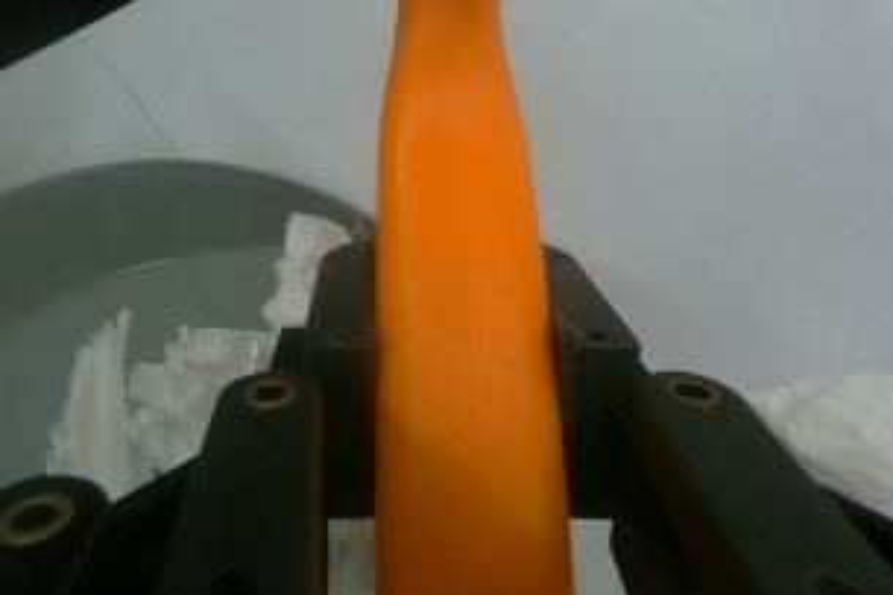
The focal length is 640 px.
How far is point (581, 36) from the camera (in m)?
0.244
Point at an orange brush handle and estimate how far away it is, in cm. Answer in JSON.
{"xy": [475, 552], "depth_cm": 7.1}
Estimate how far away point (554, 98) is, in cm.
22.7
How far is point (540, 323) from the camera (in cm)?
8.4
